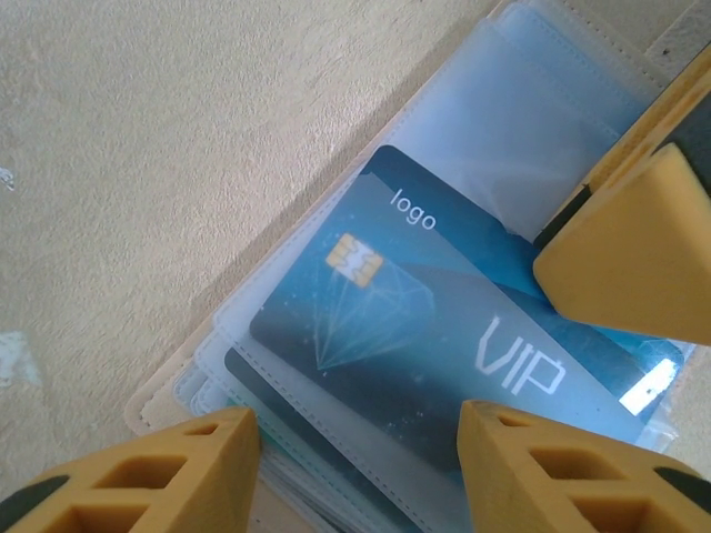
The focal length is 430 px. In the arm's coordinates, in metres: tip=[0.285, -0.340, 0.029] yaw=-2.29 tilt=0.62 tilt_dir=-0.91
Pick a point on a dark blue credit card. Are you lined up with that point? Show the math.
Dark blue credit card: at (422, 322)
Going straight down, the gripper lands at: (354, 420)
Gap right in the image ~ 0.015 m
Gap up in the image ~ 0.022 m
Image right, in the arm's axes = (cos(yaw), sin(yaw)) = (cos(-2.29), sin(-2.29)) = (-0.659, -0.752)
Image up, in the arm's axes = (-sin(yaw), cos(yaw)) = (0.752, -0.659)
Move = gap right * image right + gap up * image up = 0.015 * (-0.659, -0.752) + 0.022 * (0.752, -0.659) = (0.007, -0.026) m
Goal = tip + move = (0.285, -0.340) + (0.007, -0.026) = (0.292, -0.366) m
Length of the move = sqrt(0.007**2 + (-0.026)**2) = 0.027 m
Lined up (within 0.02 m)? 0.027 >= 0.02, so no
